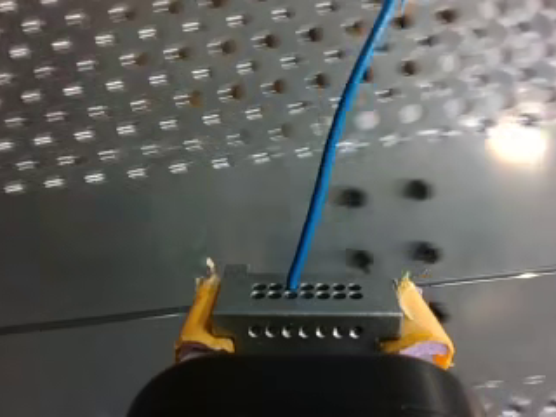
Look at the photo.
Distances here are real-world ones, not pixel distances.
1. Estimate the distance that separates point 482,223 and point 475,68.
0.070 m.
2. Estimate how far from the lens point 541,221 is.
0.239 m.
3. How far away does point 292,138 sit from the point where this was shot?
0.241 m.
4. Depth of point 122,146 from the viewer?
0.247 m.
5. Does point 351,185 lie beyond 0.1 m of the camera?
Yes.
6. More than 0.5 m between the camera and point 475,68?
No.
